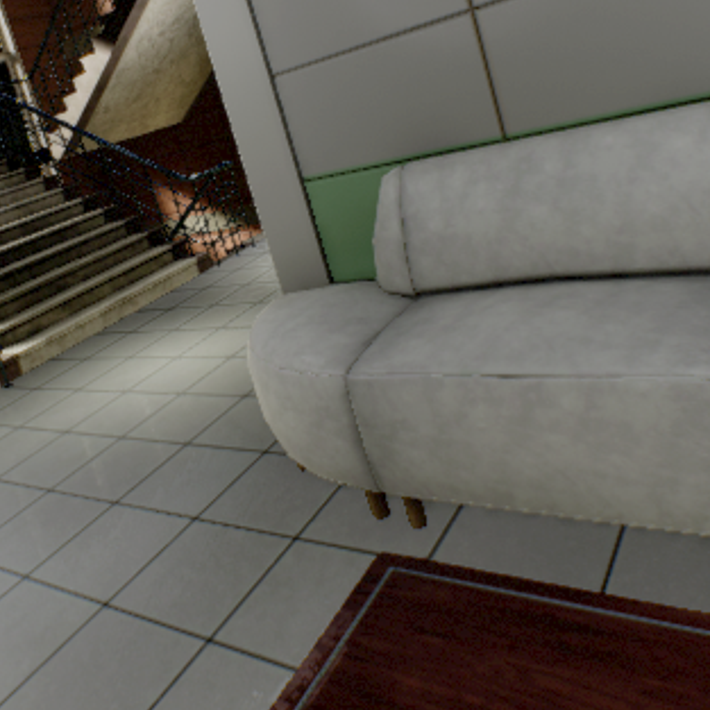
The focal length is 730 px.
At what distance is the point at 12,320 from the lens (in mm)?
5830

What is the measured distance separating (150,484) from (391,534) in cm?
126

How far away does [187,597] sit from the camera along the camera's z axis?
260 cm

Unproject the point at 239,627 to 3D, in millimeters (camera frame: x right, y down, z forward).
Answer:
(-380, 812, 2419)

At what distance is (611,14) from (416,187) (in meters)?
0.88

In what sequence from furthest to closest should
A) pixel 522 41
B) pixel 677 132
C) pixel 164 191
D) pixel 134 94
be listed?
pixel 164 191 → pixel 134 94 → pixel 522 41 → pixel 677 132

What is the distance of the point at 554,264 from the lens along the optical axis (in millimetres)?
2623

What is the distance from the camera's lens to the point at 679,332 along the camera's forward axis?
7.00 feet

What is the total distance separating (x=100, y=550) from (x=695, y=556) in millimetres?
2041

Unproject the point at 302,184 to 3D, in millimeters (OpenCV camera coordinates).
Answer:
(-242, -784, 3255)

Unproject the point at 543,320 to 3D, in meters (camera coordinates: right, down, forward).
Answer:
(0.54, -0.13, 2.35)

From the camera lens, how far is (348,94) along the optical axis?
2966mm

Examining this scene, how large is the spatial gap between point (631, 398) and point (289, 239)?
179cm

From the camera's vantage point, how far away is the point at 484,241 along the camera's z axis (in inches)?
107

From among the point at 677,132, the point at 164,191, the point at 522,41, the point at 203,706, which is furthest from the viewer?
the point at 164,191

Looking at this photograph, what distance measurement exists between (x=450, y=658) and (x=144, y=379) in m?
3.67

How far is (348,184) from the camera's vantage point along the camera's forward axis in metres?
3.17

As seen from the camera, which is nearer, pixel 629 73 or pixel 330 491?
pixel 629 73

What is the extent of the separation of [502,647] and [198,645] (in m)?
1.28

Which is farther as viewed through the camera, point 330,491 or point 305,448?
point 330,491

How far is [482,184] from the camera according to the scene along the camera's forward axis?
270cm

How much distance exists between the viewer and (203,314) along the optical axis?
5.85m

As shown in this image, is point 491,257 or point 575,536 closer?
point 575,536
